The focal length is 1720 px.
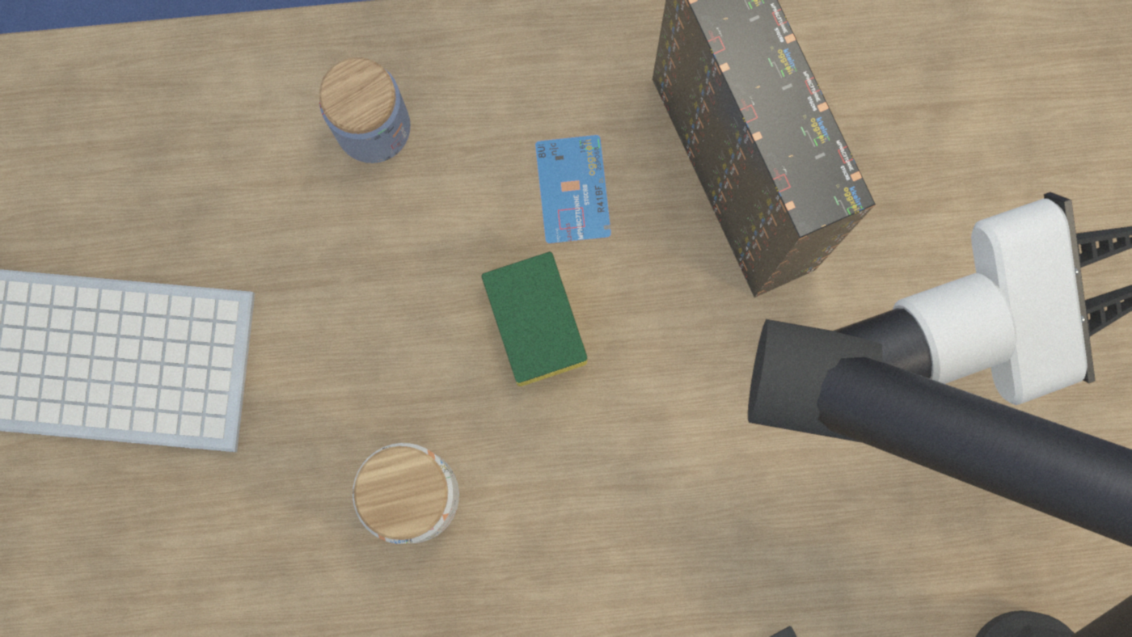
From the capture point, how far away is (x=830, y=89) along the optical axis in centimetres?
142.9

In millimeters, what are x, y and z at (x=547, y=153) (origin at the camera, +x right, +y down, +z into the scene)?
(-15, -136, 1422)

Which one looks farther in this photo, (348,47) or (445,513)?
(348,47)

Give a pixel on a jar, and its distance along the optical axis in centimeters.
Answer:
[365, 110], 131.3 centimeters

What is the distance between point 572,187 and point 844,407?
43.7 cm

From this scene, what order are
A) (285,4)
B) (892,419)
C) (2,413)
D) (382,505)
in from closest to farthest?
1. (892,419)
2. (382,505)
3. (2,413)
4. (285,4)

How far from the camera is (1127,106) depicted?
1426mm

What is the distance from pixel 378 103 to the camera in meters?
1.314

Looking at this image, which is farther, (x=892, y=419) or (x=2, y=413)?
(x=2, y=413)

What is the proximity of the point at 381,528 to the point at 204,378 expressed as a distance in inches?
8.25

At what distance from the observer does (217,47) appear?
1.436 m

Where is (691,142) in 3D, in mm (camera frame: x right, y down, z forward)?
(100, -140, 1374)

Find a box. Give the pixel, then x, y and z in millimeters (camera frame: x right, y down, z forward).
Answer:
[758,136], at (126, -120, 1131)

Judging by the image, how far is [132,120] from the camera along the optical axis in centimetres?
142.9

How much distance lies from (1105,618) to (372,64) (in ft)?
2.173

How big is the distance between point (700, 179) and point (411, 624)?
0.429 metres

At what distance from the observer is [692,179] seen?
1.420 metres

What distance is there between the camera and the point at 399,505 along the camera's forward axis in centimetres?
129.1

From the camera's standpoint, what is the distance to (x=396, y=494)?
1.292 metres
